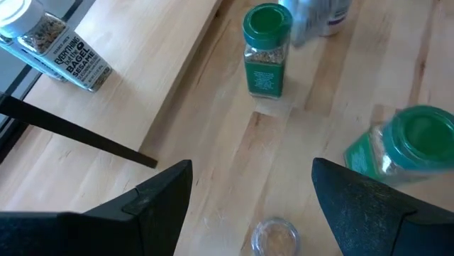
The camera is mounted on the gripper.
What move in the plane at right angles to the fingers makes the tool tip face the green-lidded jar at 267,22 head-on, in millimetres? Just the number. Use signs: + is right and down.
[23, -76]

What is the current distance between the fingertips and the white-lidded jar at 41,32, in millimetres? Just the number.
239

Q: lateral offset of the white round lid at 21,11 from the end effector's fingertips. Give it in millimetres. Just the number. Count right as positive.
-186

